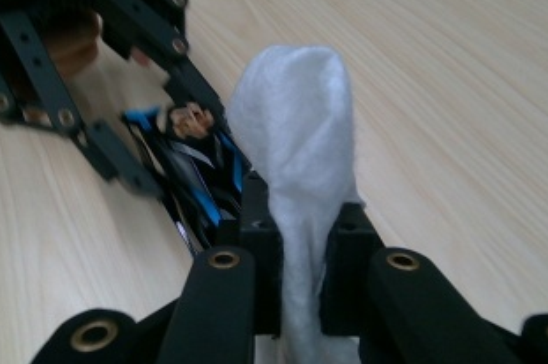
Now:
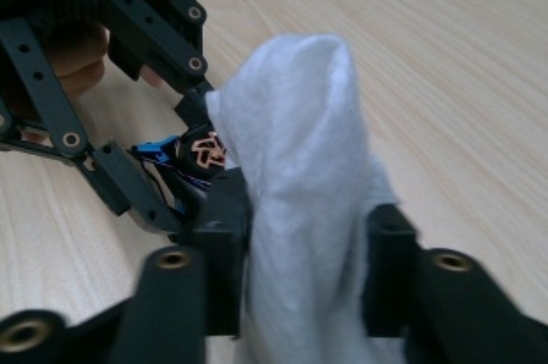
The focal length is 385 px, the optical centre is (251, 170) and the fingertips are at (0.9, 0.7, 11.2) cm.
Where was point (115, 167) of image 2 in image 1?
[105, 142]
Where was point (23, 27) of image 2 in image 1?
[23, 18]
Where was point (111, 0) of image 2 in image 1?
out of view
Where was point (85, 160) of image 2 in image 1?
[78, 135]
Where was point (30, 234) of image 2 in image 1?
[29, 202]
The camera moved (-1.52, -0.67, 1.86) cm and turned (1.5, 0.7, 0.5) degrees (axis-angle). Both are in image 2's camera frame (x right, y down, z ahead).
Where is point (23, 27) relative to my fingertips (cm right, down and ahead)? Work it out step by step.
In image 1: (23, 18)
Lens distortion: small
With the camera's turn undone = (23, 18) rotated by (-1.5, -0.7, -0.5) degrees = (18, 30)
Disparity in x = 18 - 23 = -5 px, too small to triangulate
Estimated depth ≈ 12.9 cm
Right of the camera = (x - centre x) × depth / focal length = (23 - 251) × 12.9 / 385 = -7.6 cm
Down from the camera = (y - centre y) × depth / focal length = (27 - 170) × 12.9 / 385 = -4.8 cm
Offset = (right, down, depth) - fingertips = (-7.6, -4.8, 12.9) - (0.9, 0.7, 11.2) = (-8.5, -5.5, 1.7) cm
Would closing now pinch that exact spot? no
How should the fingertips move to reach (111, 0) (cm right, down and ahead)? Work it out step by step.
In image 1: out of view, so can't triangulate
Estimated depth ≈ 14.3 cm
Right of the camera = (x - centre x) × depth / focal length = (111 - 251) × 14.3 / 385 = -5.2 cm
Down from the camera = (y - centre y) × depth / focal length = (0 - 170) × 14.3 / 385 = -6.3 cm
Offset = (right, down, depth) - fingertips = (-5.2, -6.3, 14.3) - (0.9, 0.7, 11.2) = (-6.1, -7.0, 3.1) cm
Would closing now pinch that exact spot? no
